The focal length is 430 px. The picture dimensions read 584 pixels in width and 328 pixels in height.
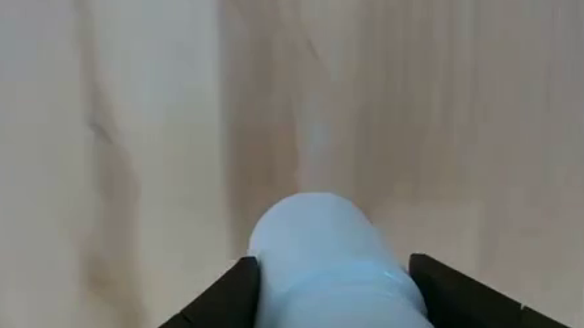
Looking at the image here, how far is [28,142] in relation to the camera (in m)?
0.136

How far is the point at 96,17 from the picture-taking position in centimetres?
13.0

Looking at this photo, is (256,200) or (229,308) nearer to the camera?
(229,308)

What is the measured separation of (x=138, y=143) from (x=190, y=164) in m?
0.018

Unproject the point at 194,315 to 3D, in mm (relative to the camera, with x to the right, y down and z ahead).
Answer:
(-17, 26, 71)

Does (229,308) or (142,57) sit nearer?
(229,308)

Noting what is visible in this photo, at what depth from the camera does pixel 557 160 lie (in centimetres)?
14.4

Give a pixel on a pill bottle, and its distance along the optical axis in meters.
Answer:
[343,323], 0.063 meters

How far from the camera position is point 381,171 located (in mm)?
142

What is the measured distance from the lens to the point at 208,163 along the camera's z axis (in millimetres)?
139

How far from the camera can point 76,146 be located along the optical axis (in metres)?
0.136

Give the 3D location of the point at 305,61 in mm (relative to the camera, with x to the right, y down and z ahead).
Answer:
(4, -32, 135)

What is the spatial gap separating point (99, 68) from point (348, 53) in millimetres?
77

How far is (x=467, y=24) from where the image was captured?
0.136m

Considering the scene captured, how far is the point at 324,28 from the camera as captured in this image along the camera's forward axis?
0.134m

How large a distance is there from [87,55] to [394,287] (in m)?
0.113

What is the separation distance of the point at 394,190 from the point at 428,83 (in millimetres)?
36
